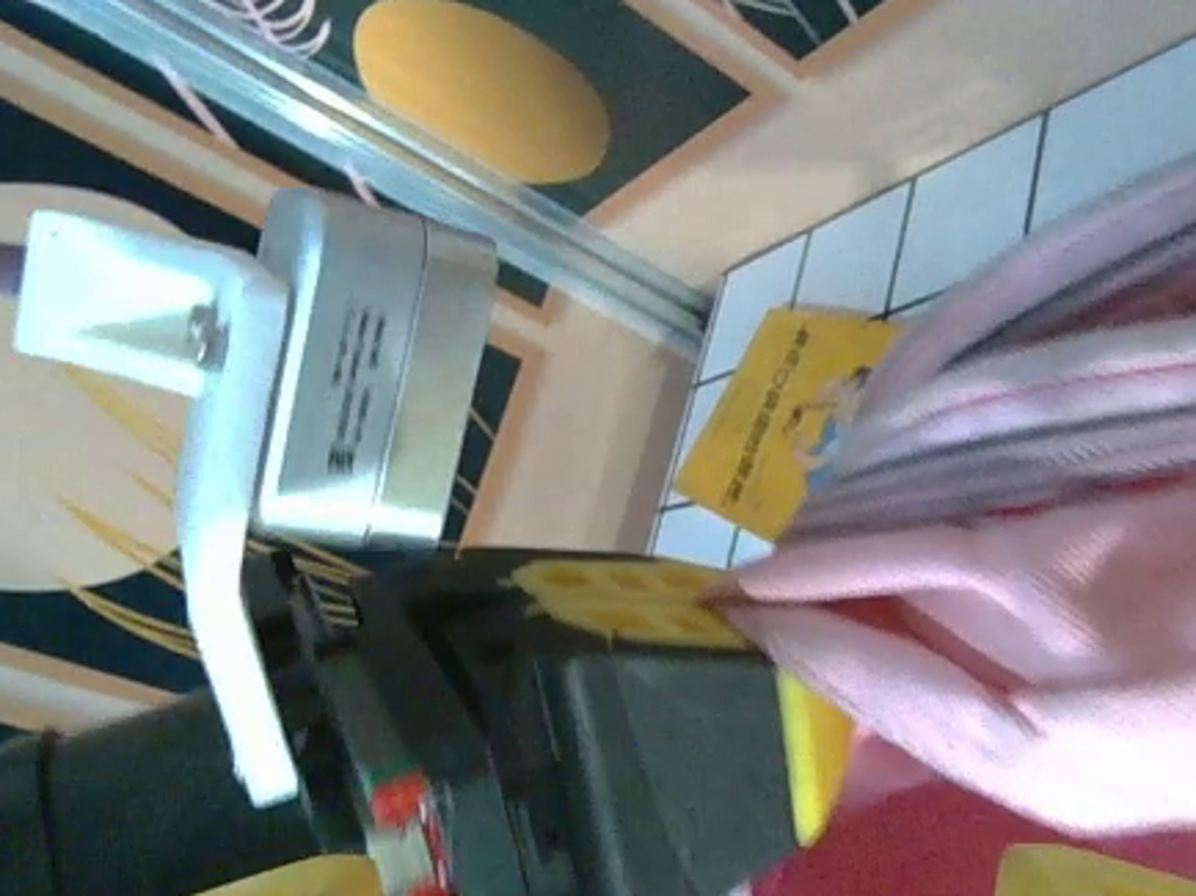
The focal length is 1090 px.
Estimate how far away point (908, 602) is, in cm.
16.3
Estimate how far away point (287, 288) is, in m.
0.126
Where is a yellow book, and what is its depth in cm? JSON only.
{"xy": [767, 439], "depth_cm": 67.8}
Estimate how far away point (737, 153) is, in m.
0.703
